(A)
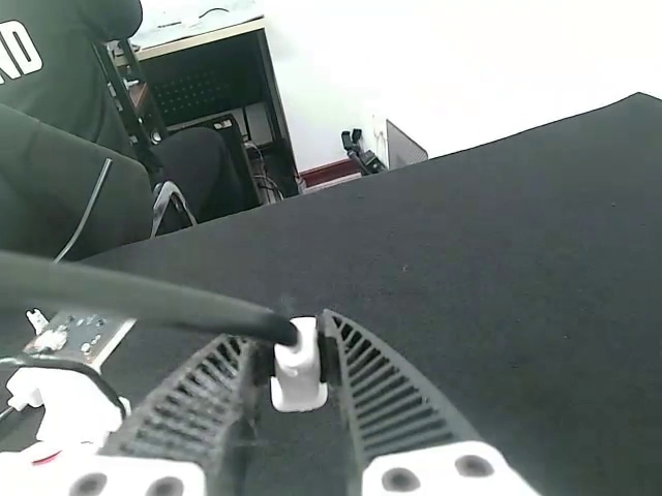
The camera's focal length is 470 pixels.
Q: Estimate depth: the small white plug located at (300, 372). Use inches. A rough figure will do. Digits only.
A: 5
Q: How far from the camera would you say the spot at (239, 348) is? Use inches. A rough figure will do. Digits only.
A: 4
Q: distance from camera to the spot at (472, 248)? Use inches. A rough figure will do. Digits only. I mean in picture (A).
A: 14
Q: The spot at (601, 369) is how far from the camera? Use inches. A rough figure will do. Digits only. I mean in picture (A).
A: 11
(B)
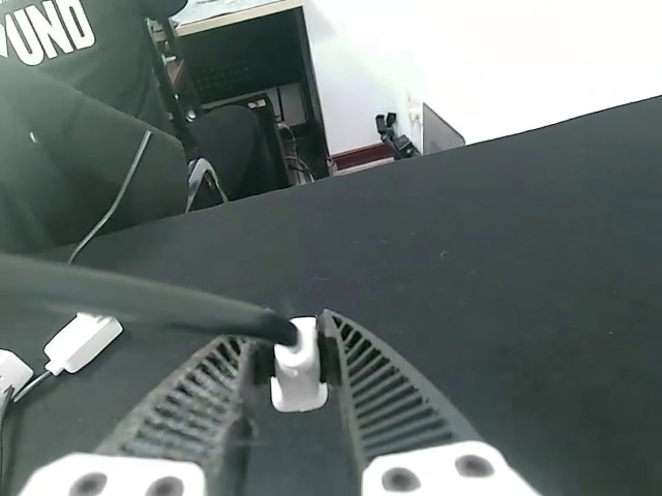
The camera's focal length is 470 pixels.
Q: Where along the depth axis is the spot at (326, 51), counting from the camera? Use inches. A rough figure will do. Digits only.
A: 61
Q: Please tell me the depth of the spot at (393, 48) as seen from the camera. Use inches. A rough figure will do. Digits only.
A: 58
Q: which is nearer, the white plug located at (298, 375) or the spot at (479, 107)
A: white plug located at (298, 375)
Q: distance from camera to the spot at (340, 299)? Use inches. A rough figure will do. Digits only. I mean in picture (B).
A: 13
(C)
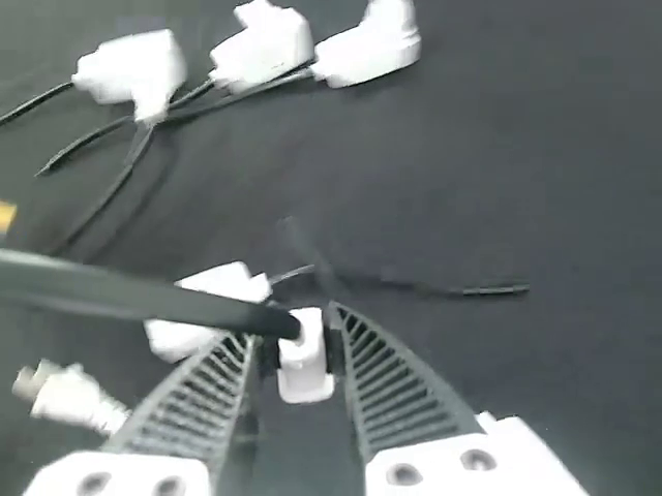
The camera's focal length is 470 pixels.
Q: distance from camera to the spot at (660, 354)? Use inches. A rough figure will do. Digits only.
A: 9
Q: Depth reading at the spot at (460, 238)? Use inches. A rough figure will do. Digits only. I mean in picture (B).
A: 14
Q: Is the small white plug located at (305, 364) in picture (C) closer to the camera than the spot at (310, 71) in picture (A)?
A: Yes.
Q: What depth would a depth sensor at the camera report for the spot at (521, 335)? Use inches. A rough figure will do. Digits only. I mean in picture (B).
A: 11
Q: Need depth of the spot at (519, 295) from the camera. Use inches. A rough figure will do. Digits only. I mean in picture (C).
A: 9
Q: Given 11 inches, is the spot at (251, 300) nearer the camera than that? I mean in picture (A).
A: No.
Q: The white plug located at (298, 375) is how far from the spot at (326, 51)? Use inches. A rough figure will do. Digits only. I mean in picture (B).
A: 62
